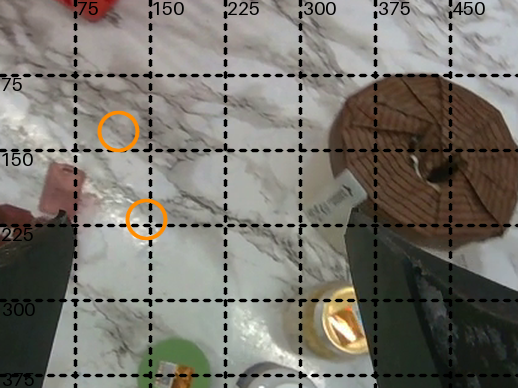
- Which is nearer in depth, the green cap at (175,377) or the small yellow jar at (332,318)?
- In the comparison between the green cap at (175,377) and the small yellow jar at (332,318), the closer to the camera is the small yellow jar.
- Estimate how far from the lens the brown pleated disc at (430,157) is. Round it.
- As far as I can tell, the brown pleated disc at (430,157) is 30 cm from the camera.
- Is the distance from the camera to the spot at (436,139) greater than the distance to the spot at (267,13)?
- no
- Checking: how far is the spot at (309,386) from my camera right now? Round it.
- From where the picture was taken, the spot at (309,386) is about 28 cm away.
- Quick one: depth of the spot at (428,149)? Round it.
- Looking through the camera, the spot at (428,149) is about 30 cm away.
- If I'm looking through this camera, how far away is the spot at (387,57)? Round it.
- The scene depth at the spot at (387,57) is 44 cm.
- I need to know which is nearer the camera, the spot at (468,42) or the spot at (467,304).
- Comparing the spot at (468,42) with the spot at (467,304), the nearer to the camera is the spot at (467,304).
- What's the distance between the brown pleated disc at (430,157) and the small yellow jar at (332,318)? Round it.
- The actual distance between the brown pleated disc at (430,157) and the small yellow jar at (332,318) is close to 11 cm.
